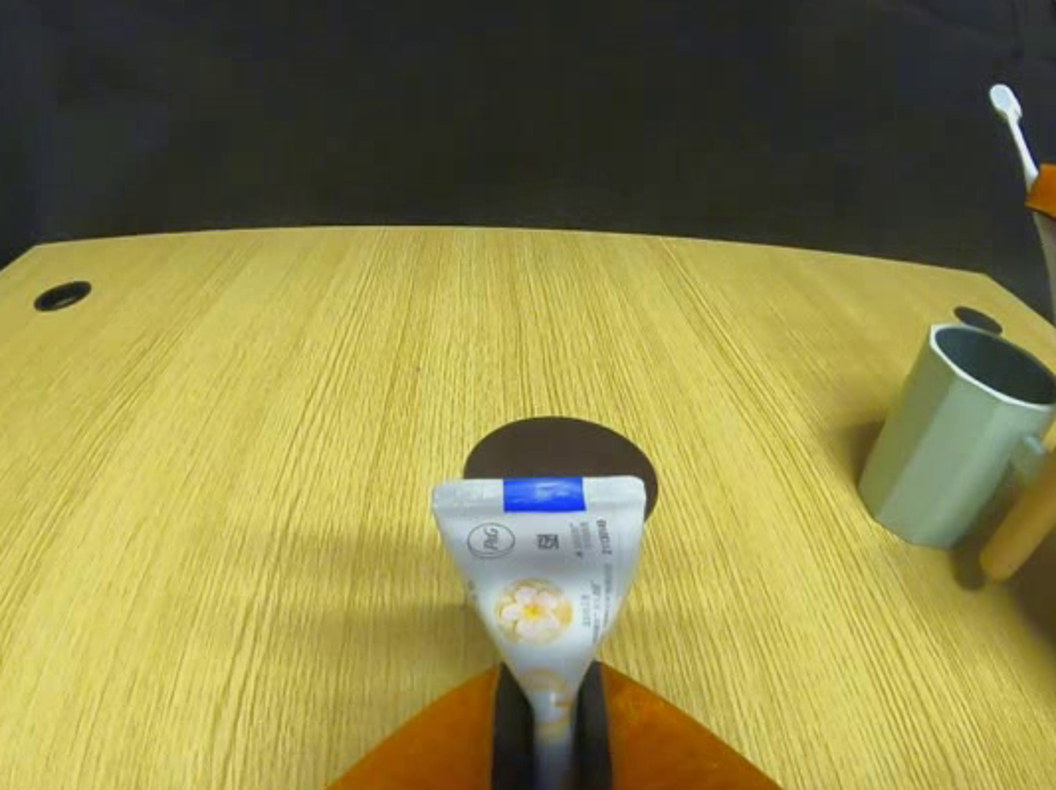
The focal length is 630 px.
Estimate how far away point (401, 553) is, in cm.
25.7
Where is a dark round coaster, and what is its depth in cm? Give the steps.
Pixel: (553, 446)
Edge pixels: (482, 438), (656, 477)
Apparent size = √((656 - 482)² + (477 - 438)²) = 178 px
Actual size ≈ 9.1 cm
Distance from the camera = focal length · actual size / apparent size = 630 · 9.1 / 178 = 32.2 cm
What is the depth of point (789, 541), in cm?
27.9
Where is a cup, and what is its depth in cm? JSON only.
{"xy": [967, 472], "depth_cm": 24.7}
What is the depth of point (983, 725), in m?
0.186
